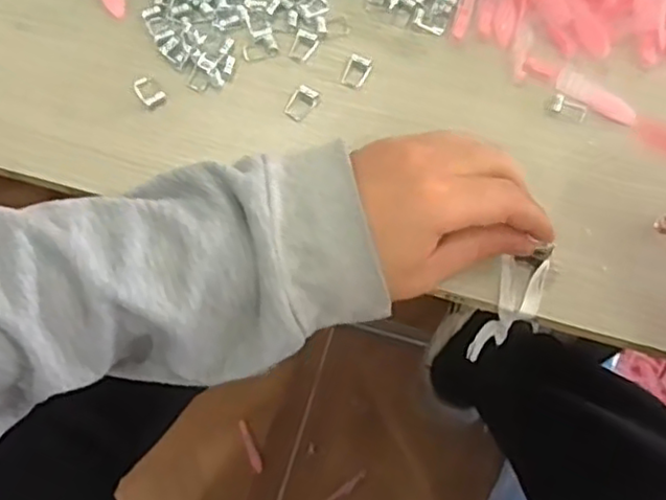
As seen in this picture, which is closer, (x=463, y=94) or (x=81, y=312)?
(x=81, y=312)

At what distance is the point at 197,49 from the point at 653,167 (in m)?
0.303

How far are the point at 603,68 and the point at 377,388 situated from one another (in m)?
0.773

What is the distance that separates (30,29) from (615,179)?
0.423 meters

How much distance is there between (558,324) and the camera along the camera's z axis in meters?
0.390

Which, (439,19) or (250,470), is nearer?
(439,19)

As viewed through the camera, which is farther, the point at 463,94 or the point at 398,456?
the point at 398,456

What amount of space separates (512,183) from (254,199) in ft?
0.436

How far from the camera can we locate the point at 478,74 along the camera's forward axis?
0.447 m

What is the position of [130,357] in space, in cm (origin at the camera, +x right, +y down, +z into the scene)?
(-11.1, 5.7, 39.0)

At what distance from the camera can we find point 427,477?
1078mm

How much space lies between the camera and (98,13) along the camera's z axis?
0.479 metres

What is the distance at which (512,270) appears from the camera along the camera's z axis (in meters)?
0.397

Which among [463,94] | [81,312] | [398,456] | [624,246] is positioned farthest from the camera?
[398,456]

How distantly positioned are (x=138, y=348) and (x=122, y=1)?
0.829ft

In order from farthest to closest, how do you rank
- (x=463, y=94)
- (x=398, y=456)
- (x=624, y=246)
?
(x=398, y=456) > (x=463, y=94) > (x=624, y=246)

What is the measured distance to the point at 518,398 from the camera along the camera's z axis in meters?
0.690

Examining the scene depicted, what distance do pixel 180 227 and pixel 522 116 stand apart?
0.767 ft

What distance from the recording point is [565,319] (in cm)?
38.9

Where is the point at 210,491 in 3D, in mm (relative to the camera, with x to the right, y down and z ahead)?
(-183, 357, 1091)

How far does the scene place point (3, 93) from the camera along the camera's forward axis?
0.483m

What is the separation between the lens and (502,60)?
0.448m

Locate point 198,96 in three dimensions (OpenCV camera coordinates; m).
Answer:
(-0.090, -0.103, 0.449)
